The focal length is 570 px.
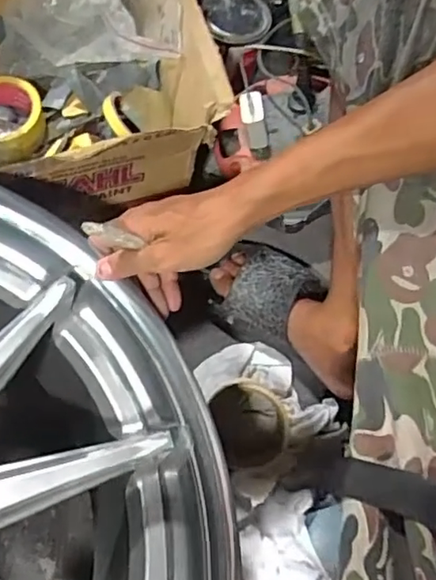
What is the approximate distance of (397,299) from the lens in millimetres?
419

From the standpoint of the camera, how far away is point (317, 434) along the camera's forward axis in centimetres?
67.8

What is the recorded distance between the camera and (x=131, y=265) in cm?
44.7

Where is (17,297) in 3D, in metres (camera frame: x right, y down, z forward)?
(-0.178, 0.006, 0.489)

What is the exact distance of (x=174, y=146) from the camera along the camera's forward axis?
0.580 metres

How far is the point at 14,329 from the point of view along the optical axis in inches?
16.68

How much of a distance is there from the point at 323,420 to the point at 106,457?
325mm

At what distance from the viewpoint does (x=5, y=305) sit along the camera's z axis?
1.633ft

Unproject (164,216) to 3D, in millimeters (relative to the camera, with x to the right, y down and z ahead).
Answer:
(-42, -57, 427)

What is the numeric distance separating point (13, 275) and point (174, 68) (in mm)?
324

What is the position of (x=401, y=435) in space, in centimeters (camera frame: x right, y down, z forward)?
(10.9, 8.6, 37.5)

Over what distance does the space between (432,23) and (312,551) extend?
0.513 metres

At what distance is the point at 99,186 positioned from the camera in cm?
60.7

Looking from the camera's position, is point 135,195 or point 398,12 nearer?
point 398,12

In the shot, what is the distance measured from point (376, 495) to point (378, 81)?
0.970 ft

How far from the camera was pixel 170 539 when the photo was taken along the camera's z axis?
0.471 metres

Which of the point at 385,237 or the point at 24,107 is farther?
the point at 24,107

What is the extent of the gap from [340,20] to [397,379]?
0.287 metres

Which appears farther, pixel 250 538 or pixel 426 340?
pixel 250 538

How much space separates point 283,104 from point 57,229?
41.1 cm

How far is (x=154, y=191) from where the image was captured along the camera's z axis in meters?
0.666
